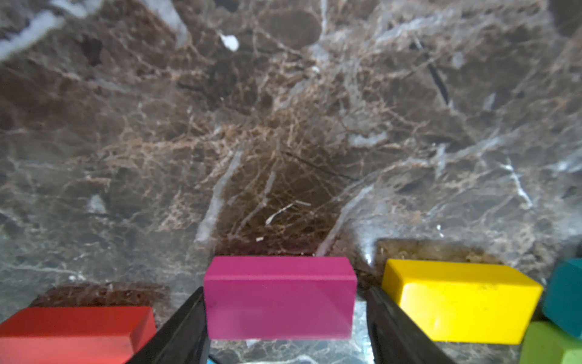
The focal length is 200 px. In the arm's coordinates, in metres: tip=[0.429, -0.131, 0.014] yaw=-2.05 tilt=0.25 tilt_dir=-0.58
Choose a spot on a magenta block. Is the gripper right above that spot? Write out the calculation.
Magenta block: at (269, 297)
Going straight down, the gripper lands at: (288, 296)
Gap right in the image ≈ -0.007 m
Gap up in the image ≈ 0.012 m
Image right, in the arm's axes = (cos(yaw), sin(yaw)) = (cos(-2.05), sin(-2.05)) = (-0.461, -0.887)
Image up, in the arm's axes = (-sin(yaw), cos(yaw)) = (0.887, -0.461)
Move = gap right × image right + gap up × image up = -0.007 × (-0.461, -0.887) + 0.012 × (0.887, -0.461) = (0.014, 0.001) m
New position = tip + move = (0.429, -0.131) + (0.014, 0.001) = (0.443, -0.130) m
Distance to move = √(0.014² + 0.001²) = 0.014 m
Lined up (within 0.02 m)? 0.014 < 0.02, so yes
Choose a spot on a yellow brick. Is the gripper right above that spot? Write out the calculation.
Yellow brick: at (467, 302)
Going straight down, the gripper lands at: (288, 296)
Gap right in the image ≈ 0.073 m
Gap up in the image ≈ 0.007 m (measured in the arm's xy plane; from this camera angle, the point appears below the landing spot)
Image right, in the arm's axes = (cos(yaw), sin(yaw)) = (cos(-2.05), sin(-2.05)) = (-0.461, -0.887)
Image up, in the arm's axes = (-sin(yaw), cos(yaw)) = (0.887, -0.461)
Move = gap right × image right + gap up × image up = 0.073 × (-0.461, -0.887) + 0.007 × (0.887, -0.461) = (-0.027, -0.068) m
New position = tip + move = (0.429, -0.131) + (-0.027, -0.068) = (0.402, -0.199) m
Distance to move = √((-0.027)² + (-0.068)²) = 0.073 m
Lined up (within 0.02 m)? 0.073 ≥ 0.02, so no
